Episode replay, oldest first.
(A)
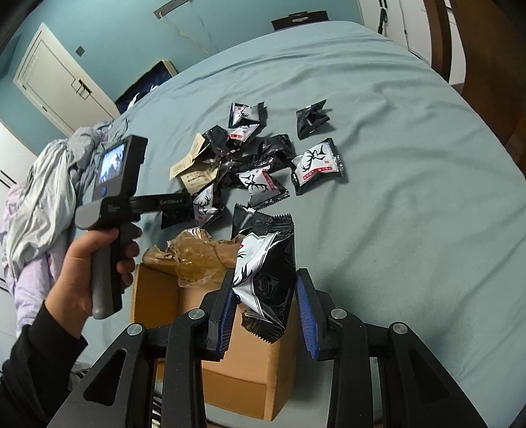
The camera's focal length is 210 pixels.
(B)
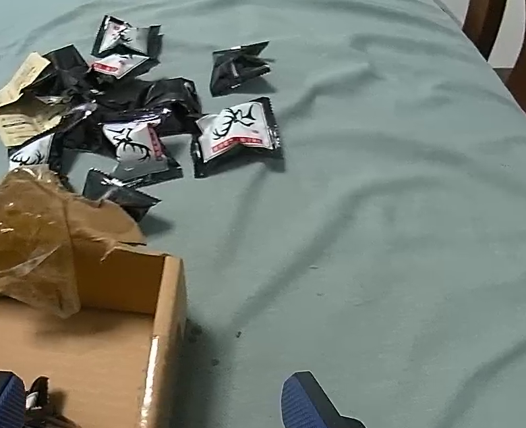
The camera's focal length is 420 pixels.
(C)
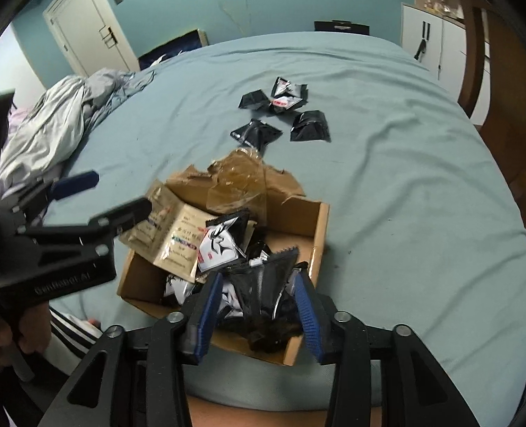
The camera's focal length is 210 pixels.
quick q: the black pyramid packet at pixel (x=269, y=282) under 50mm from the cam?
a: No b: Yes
a

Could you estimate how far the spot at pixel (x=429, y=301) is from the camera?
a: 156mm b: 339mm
a

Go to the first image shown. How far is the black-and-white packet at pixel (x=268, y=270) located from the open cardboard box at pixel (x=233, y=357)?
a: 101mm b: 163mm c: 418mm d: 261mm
b

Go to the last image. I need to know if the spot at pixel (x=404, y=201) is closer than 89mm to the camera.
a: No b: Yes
a

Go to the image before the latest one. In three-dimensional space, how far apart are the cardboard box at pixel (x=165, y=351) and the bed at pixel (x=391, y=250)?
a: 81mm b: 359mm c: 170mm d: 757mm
c

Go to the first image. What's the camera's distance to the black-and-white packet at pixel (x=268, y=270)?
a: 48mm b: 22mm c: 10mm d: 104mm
d

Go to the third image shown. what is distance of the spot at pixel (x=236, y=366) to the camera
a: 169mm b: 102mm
a

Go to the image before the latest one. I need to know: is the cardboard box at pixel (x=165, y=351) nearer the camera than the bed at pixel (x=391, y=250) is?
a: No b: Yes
b

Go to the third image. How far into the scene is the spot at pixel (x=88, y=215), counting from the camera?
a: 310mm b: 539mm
a

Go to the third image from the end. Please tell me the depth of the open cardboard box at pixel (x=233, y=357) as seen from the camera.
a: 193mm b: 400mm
a

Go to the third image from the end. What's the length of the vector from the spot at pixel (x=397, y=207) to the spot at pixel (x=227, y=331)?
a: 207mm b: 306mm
a

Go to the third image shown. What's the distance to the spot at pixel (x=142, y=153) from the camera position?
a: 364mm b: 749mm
a

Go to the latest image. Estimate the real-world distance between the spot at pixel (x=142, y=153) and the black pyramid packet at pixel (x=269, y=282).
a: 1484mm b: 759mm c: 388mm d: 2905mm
c

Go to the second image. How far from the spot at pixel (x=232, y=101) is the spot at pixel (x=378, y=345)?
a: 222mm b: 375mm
a

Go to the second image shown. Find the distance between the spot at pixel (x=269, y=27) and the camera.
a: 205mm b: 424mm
b

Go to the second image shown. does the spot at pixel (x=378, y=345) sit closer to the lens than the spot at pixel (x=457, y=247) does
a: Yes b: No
a

